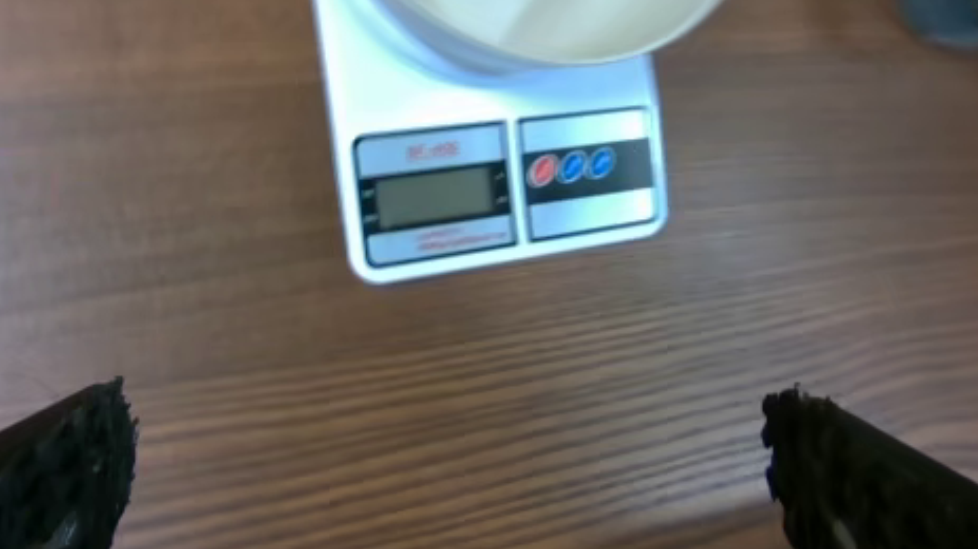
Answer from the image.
Query: The display on the left side of the tool? Reply YES or NO.
Result: YES
Query: How far apart are the jaw tips and the scale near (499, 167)? Report lengths in mm. No need to be exact.
Result: I estimate 209 mm.
Query: Robot self-check: advance 100 mm in gripper direction; still short of the display? Reply YES or NO.
Result: YES
